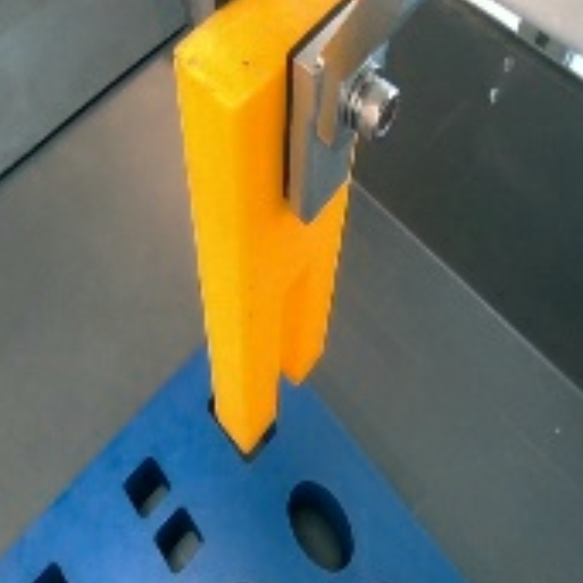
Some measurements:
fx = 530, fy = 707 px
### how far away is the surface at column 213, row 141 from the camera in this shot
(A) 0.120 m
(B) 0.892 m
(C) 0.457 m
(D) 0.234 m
A

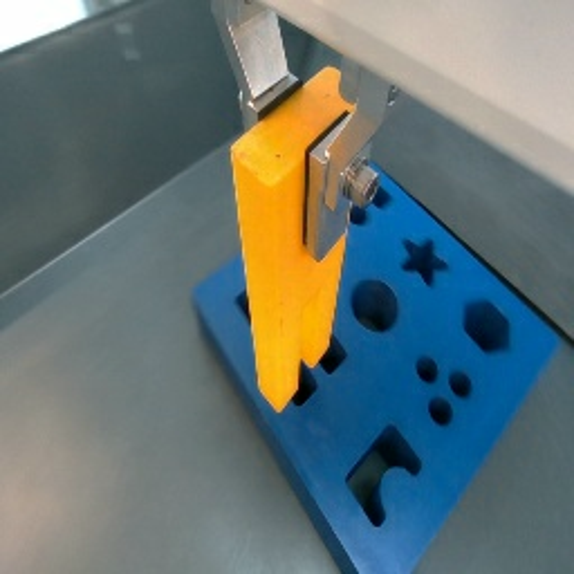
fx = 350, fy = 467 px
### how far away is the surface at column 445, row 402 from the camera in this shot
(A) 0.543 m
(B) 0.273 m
B

